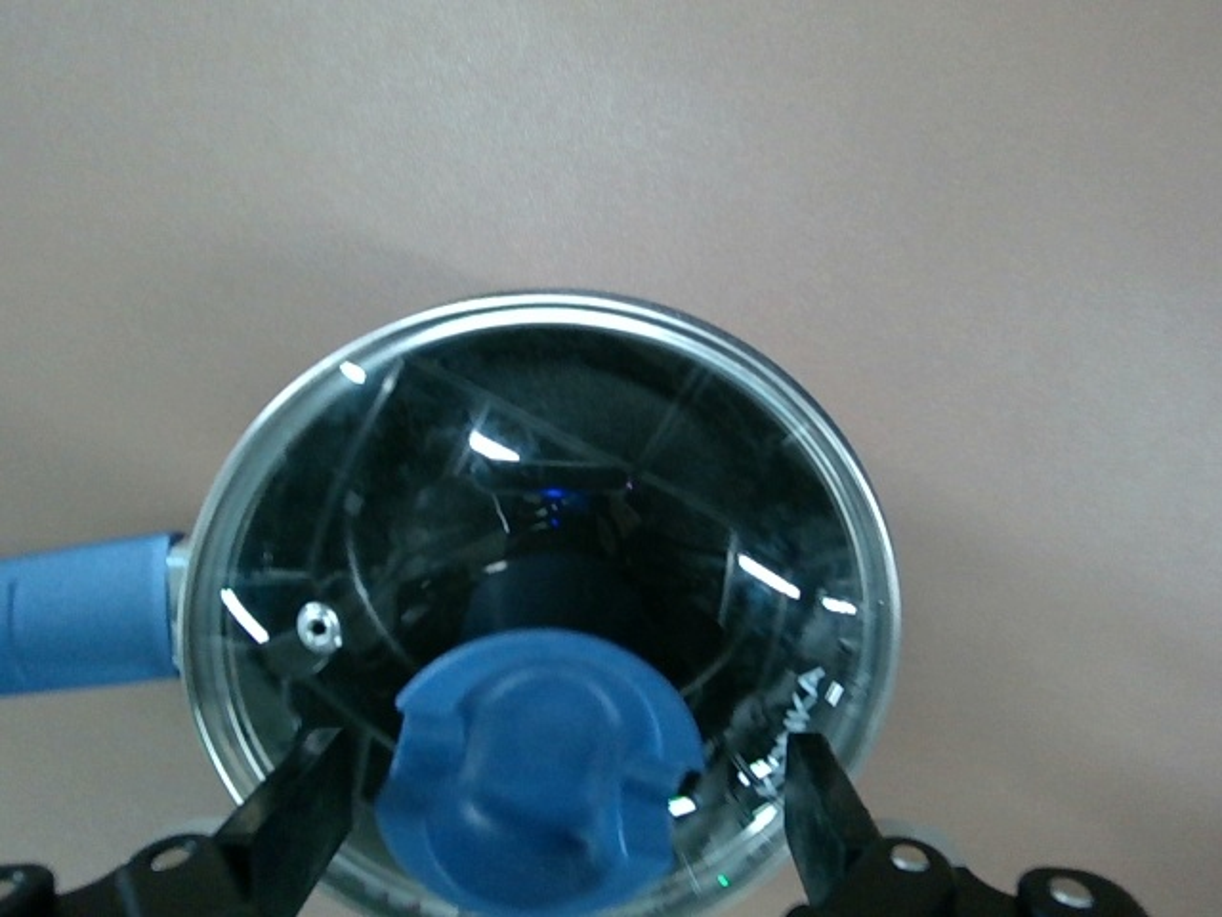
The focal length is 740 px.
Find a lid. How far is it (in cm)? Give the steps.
Location: (579, 463)
Endpoints: (182, 603), (896, 603)
Span in the image = 896 - 182 = 714 px
Real span: about 17.0 cm
Distance from the camera = focal length * real span / span in the image = 740 * 17.0 / 714 = 17.6 cm
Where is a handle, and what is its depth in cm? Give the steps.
Location: (83, 610)
Endpoints: (81, 547), (94, 684)
Span in the image = sqrt((94 - 81)^2 + (684 - 547)^2) = 138 px
Real span: about 3.3 cm
Distance from the camera = focal length * real span / span in the image = 740 * 3.3 / 138 = 17.7 cm
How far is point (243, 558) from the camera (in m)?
0.173
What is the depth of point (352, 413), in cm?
16.8
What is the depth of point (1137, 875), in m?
0.309
